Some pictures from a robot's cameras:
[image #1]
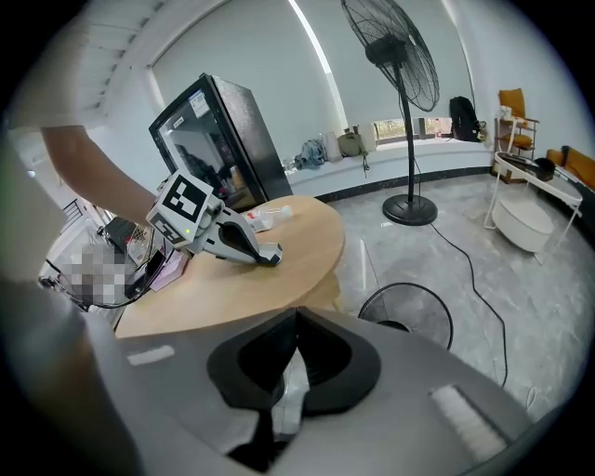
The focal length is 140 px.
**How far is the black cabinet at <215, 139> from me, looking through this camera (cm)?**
45.0

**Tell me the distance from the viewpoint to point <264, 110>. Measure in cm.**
103.7

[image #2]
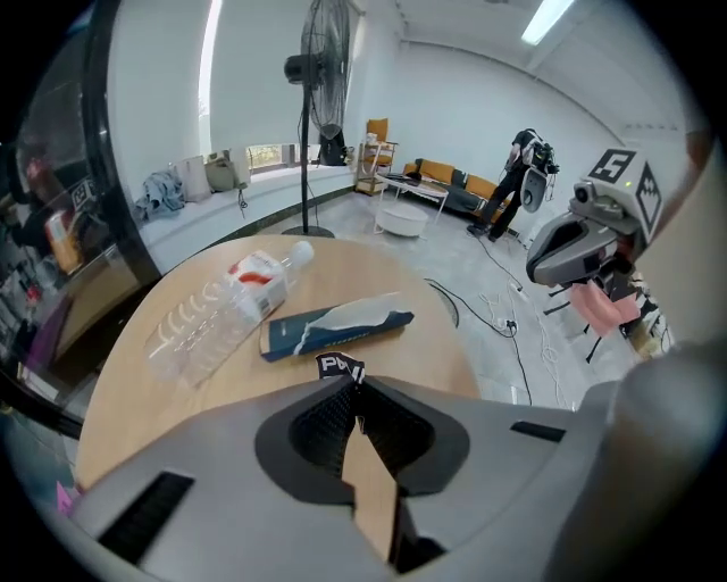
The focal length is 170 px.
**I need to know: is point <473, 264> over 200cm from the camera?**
no

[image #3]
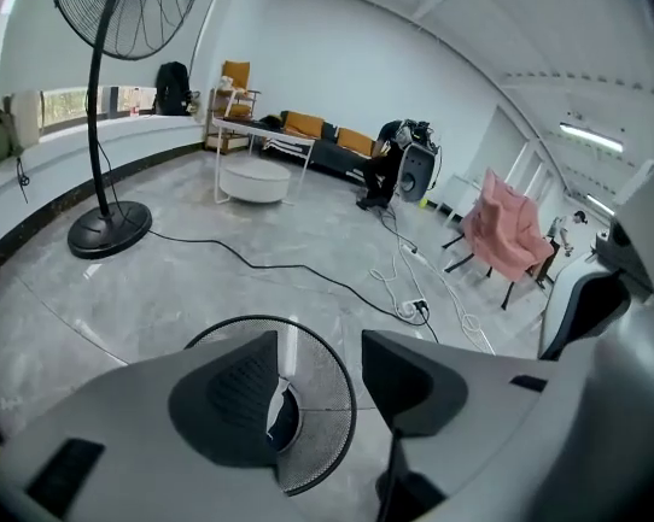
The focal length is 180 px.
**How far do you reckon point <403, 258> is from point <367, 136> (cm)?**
215.5

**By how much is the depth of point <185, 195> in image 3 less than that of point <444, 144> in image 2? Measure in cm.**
118.5

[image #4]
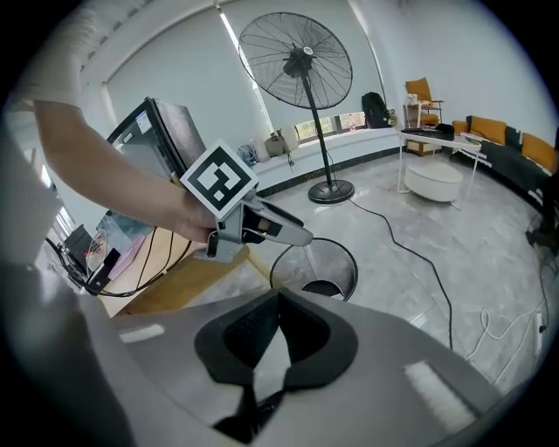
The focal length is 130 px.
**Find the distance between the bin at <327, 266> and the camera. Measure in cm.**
60.0

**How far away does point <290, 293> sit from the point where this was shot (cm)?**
9.8

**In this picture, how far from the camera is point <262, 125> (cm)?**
126.0

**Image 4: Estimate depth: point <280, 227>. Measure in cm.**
18.8

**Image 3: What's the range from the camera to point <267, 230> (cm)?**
88.6

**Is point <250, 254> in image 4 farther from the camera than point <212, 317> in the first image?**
yes

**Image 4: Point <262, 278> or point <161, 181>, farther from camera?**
point <262, 278>

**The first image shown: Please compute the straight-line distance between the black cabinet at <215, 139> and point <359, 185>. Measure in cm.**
120.0

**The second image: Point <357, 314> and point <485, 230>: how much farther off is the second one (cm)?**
170.8

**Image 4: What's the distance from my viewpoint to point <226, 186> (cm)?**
13.4

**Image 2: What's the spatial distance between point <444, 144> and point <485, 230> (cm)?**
155.4

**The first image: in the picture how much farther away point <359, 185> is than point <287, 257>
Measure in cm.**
93.5

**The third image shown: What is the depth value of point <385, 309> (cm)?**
75.3

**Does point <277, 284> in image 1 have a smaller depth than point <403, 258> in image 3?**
yes

